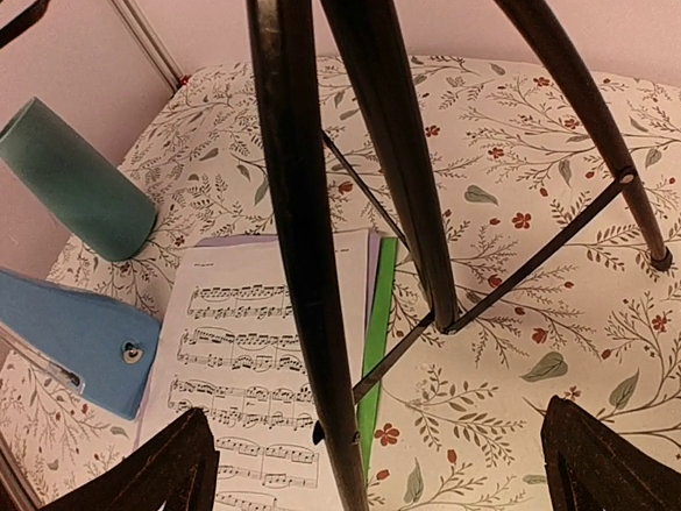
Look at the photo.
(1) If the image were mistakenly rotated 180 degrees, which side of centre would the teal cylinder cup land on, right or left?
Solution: Right.
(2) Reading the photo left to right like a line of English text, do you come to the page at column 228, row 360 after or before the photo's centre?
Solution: Before.
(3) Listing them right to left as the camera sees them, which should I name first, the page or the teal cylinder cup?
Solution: The page.
